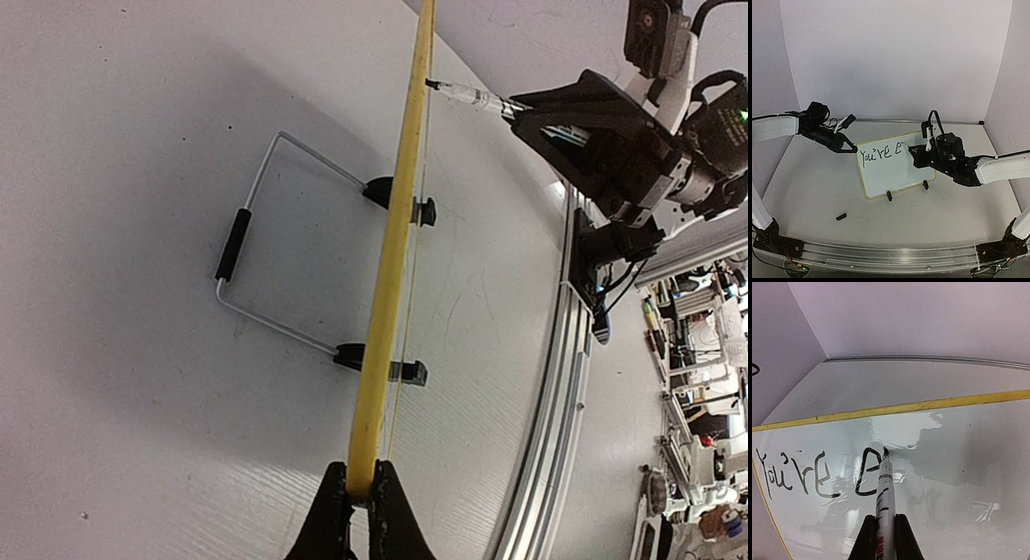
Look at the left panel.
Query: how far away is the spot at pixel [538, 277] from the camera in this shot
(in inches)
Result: approximately 20.0 inches
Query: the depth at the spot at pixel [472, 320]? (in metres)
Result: approximately 0.394 metres
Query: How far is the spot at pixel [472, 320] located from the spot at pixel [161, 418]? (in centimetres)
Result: approximately 30.1 centimetres
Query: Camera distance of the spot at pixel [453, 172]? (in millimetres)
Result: approximately 465 millimetres
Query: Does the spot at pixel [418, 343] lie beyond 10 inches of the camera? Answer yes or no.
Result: yes
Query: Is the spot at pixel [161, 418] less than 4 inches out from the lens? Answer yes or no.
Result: no
